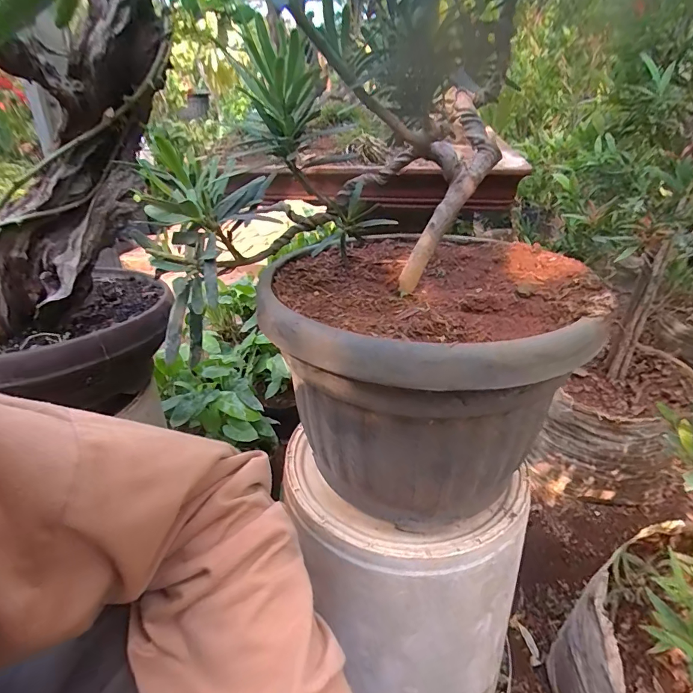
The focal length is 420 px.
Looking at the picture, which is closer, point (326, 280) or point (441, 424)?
point (441, 424)

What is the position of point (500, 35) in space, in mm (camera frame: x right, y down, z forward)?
(134, -272, 368)

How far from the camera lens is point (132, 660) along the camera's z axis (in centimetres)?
25.6

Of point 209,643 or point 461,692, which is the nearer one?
point 209,643

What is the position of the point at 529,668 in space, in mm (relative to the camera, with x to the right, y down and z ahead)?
(265, 467, 610)

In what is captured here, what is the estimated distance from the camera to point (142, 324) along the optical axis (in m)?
0.461

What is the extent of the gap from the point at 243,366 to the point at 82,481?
0.722 meters

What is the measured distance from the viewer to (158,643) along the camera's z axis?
10.16 inches

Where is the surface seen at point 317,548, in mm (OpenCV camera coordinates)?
(-25, 178, 371)

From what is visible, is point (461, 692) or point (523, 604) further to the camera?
point (523, 604)

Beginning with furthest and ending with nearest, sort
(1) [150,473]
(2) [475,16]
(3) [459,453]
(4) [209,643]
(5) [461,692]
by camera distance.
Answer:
(5) [461,692] > (2) [475,16] > (3) [459,453] > (4) [209,643] > (1) [150,473]

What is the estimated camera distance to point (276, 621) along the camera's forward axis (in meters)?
0.240

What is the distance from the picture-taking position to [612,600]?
1.594 feet

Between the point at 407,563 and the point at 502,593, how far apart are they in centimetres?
12.6

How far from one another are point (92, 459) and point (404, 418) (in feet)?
0.562

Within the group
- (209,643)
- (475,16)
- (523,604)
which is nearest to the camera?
(209,643)

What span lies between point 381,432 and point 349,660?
0.274 metres

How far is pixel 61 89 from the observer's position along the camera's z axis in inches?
14.14

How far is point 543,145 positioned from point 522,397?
106.4 cm

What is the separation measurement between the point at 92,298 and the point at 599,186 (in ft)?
2.660

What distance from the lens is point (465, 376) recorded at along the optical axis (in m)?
0.224

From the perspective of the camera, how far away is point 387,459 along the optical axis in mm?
295

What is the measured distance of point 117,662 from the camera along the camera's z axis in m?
0.281
